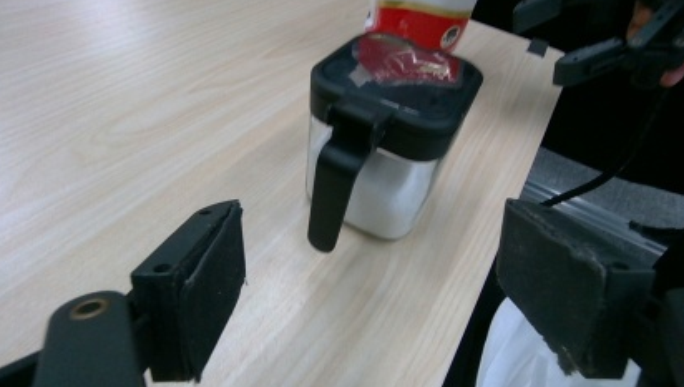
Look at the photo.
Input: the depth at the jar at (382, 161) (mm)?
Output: approx. 175 mm
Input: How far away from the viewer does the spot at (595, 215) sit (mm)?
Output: approx. 1073 mm
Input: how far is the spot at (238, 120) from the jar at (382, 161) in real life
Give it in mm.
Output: approx. 146 mm
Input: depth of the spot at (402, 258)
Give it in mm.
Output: approx. 211 mm
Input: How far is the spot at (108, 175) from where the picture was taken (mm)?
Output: approx. 224 mm
